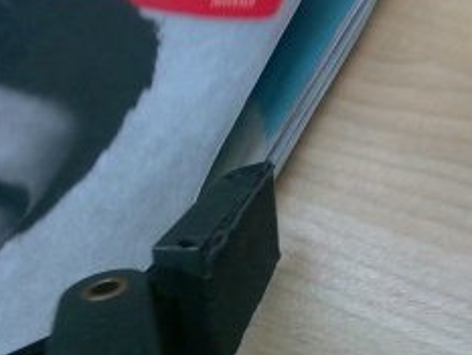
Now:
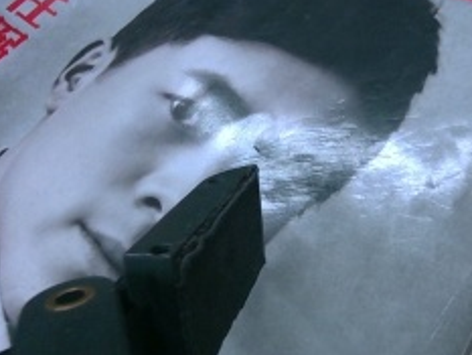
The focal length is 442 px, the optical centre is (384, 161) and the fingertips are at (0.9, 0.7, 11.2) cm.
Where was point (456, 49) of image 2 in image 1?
[171, 63]
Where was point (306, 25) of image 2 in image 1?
[28, 57]
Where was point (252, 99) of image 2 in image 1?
out of view
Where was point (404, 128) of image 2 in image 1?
[115, 144]
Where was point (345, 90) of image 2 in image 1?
[63, 117]
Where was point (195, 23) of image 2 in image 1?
out of view
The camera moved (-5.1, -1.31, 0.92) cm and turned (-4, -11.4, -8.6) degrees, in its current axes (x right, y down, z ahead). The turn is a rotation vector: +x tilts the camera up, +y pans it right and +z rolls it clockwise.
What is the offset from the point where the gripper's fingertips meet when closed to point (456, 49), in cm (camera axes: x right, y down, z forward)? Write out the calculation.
Match in image 1: (171, 63)
Lens distortion: small
Without the rotation = (171, 63) rotated by (4, 11.4, 8.6) degrees = (286, 15)
Parallax in x = 286 − 456 = -170 px
Pixels from centre = 286 − 384 = -98 px
Depth = (focal length × move right − pixels from centre × move ahead) ÷ parallax = (442 × (-5.1) − (-98) × 0.92) ÷ (-170) = (-2254.2 − (-90.16)) ÷ (-170) = -2164.04 ÷ (-170) = 12.7 cm
Right of the camera = (x − centre x) × depth ÷ focal length = (456 − 384) × 12.7 ÷ 442 = 2.1 cm
Down from the camera = (y − centre y) × depth ÷ focal length = (49 − 161) × 12.7 ÷ 442 = -3.2 cm
Offset = (right, down, depth) − fingertips = (2.1, -3.2, 12.7) − (0.9, 0.7, 11.2) = (1.2, -3.9, 1.5) cm
Would the fingertips close on that exact spot? no
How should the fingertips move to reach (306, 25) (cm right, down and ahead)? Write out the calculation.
Match in image 1: (28, 57)
Lens distortion: small
Without the rotation = (28, 57) rotated by (4, 11.4, 8.6) degrees = (167, -2)
Parallax in x = 167 − 306 = -139 px
Pixels from centre = 167 − 384 = -217 px
Depth = (focal length × move right − pixels from centre × move ahead) ÷ parallax = (442 × (-5.1) − (-217) × 0.92) ÷ (-139) = (-2254.2 − (-199.64)) ÷ (-139) = -2054.56 ÷ (-139) = 14.8 cm
Right of the camera = (x − centre x) × depth ÷ focal length = (306 − 384) × 14.8 ÷ 442 = -2.6 cm
Down from the camera = (y − centre y) × depth ÷ focal length = (25 − 161) × 14.8 ÷ 442 = -4.6 cm
Offset = (right, down, depth) − fingertips = (-2.6, -4.6, 14.8) − (0.9, 0.7, 11.2) = (-3.5, -5.3, 3.6) cm
Would the fingertips close on that exact spot? no
